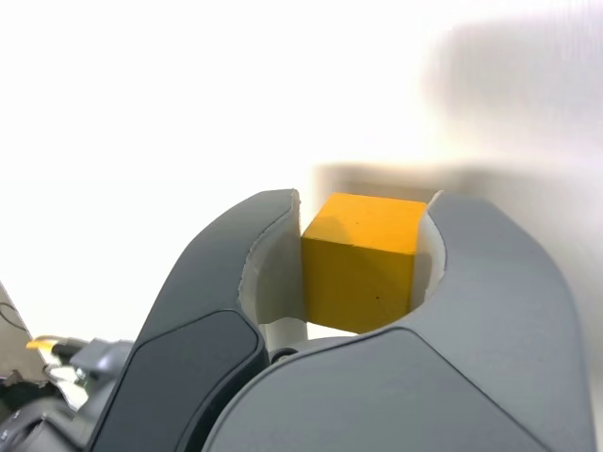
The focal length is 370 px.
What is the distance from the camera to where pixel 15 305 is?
37.6 cm

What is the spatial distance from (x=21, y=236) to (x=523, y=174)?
37.1 cm

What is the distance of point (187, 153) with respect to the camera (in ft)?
0.690

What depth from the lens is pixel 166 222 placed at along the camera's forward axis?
0.798 ft

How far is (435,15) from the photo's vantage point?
5.43 inches

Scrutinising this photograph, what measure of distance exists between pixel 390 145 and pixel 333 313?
82mm

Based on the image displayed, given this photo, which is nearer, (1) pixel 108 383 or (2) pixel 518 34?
(2) pixel 518 34

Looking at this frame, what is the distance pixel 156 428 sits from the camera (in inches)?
2.32

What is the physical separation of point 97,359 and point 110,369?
1.9 cm

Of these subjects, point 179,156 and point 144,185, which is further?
point 144,185

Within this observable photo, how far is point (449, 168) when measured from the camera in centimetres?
16.3

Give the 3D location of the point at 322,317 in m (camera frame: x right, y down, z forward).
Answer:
(0.009, 0.034, 0.135)

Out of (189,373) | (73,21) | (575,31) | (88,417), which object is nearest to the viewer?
(189,373)

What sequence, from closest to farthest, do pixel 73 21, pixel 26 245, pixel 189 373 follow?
pixel 189 373 < pixel 73 21 < pixel 26 245

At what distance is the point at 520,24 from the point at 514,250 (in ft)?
0.321

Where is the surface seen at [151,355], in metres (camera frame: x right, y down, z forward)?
(-0.028, 0.025, 0.070)

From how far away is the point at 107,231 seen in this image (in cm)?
26.9

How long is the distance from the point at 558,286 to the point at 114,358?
0.349 metres

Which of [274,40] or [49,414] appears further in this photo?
[49,414]

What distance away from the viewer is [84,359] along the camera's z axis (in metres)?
0.329

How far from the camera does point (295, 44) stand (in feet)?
0.529

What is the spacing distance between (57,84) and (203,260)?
0.201 meters

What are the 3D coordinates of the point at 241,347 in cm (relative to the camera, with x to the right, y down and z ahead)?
(-1.1, 2.3, 7.0)
